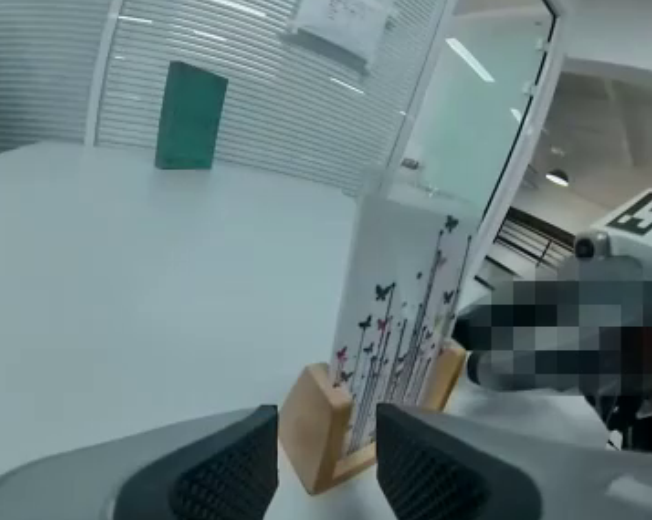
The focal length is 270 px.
Length of the straight line joining the card stand @ (388, 336) and the point at (271, 90)?
951 mm
Order the point at (254, 201) and the point at (578, 274) by distance to the camera: which is closest?
the point at (578, 274)
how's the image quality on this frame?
It's evenly lit but a bit soft, and a patch on the right side is pixelated.
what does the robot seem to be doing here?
handling a patterned panel in a wooden holder
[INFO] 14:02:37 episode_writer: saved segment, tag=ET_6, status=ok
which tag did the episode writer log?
The logged tag is ET_6.
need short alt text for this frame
A gripper's view of a butterfly-patterned panel in a wooden holder on a white table, with a green block farther back.
is the card stand @ (388, 336) behind the point at (271, 90) depth-wise
(yes/no)
no
